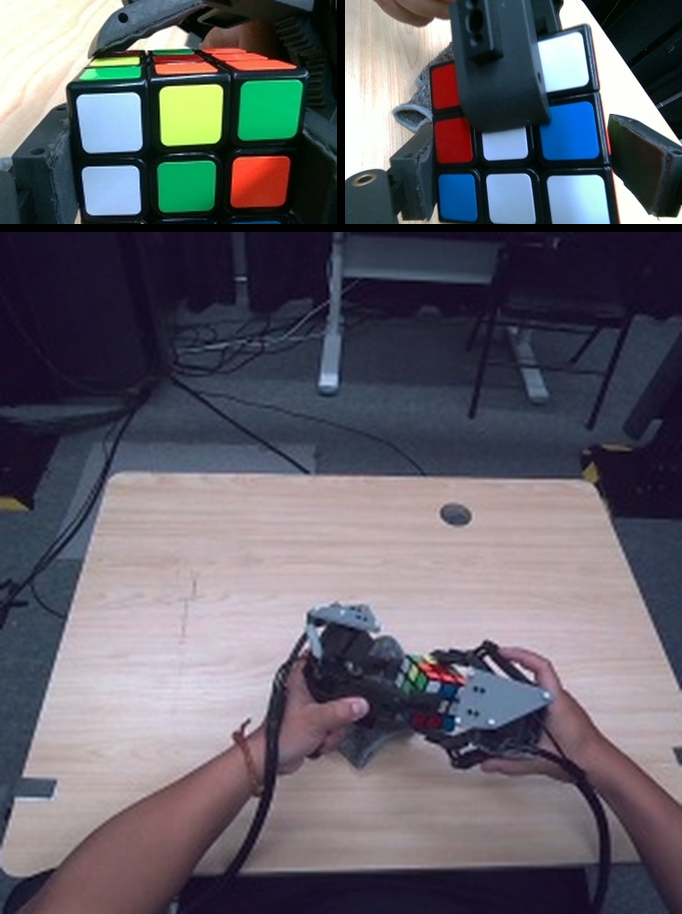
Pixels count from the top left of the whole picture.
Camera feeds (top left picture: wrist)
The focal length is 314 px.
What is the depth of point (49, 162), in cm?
7.1
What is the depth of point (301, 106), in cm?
8.2
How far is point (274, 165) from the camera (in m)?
0.086
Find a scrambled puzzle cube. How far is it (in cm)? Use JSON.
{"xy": [186, 166], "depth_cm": 8.6}
